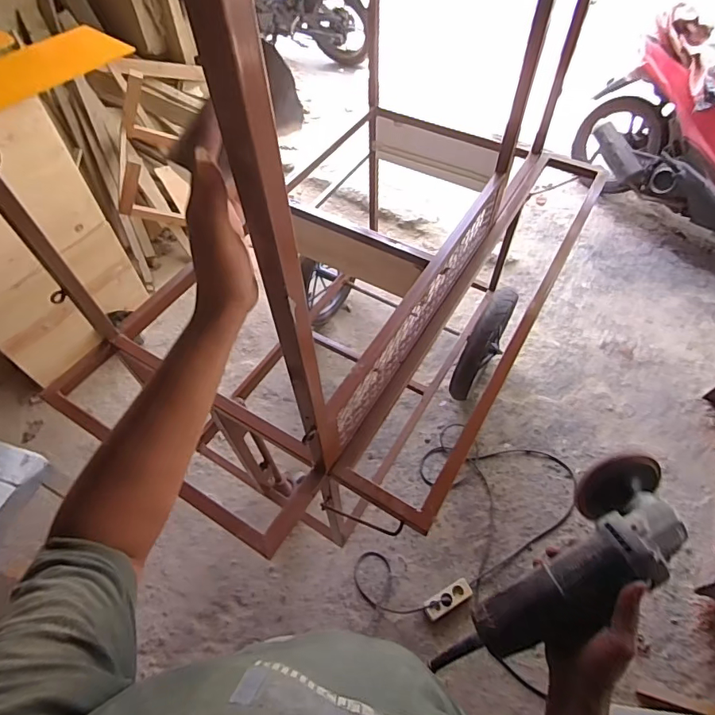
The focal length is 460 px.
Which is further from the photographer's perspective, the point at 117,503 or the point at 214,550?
the point at 214,550

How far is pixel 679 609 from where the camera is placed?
1477 millimetres

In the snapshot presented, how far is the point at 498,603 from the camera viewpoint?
0.50 m

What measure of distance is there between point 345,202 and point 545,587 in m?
2.58

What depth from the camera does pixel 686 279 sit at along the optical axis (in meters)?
2.37

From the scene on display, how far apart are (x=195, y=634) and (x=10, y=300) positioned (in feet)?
4.53

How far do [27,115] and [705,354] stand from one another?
2.78 metres

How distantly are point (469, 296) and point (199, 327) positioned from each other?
195.0 cm

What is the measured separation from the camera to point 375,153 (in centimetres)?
174.8

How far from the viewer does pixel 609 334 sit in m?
2.12

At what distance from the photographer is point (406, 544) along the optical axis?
167.3 centimetres

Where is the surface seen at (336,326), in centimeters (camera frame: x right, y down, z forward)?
(-10.3, -15.4, 225.1)

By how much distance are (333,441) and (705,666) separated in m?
1.47

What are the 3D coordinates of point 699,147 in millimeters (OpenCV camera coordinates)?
(1683, -1034, 2255)

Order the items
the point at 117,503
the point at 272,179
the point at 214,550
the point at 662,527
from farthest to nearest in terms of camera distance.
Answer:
the point at 214,550 → the point at 662,527 → the point at 117,503 → the point at 272,179

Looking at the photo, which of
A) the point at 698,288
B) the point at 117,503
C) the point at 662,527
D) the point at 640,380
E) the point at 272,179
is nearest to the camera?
the point at 272,179

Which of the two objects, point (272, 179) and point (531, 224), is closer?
point (272, 179)

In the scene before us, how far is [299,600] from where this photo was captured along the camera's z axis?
1524 millimetres

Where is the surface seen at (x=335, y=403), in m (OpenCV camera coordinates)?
(-0.035, 0.075, 0.737)

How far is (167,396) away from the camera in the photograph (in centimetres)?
41.3

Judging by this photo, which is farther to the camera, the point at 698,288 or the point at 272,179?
the point at 698,288

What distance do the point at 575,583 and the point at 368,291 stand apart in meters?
1.76

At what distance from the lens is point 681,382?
1.97 m
